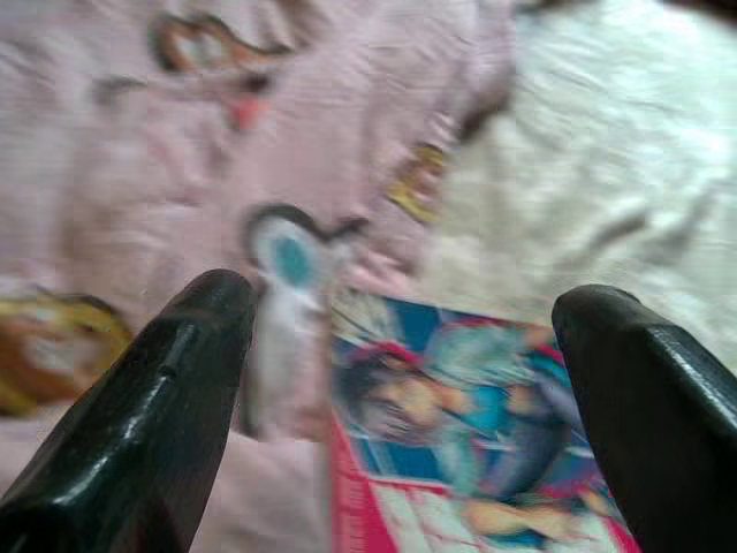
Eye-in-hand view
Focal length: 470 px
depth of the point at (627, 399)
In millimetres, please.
74 millimetres
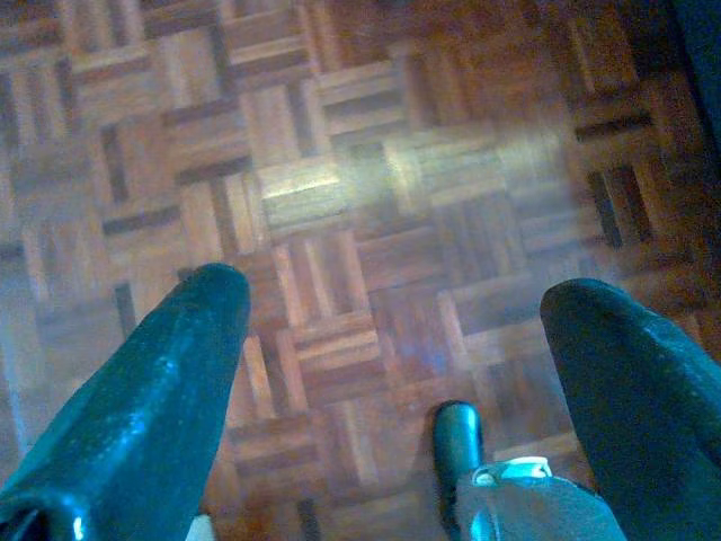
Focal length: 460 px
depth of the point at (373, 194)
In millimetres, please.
702 millimetres
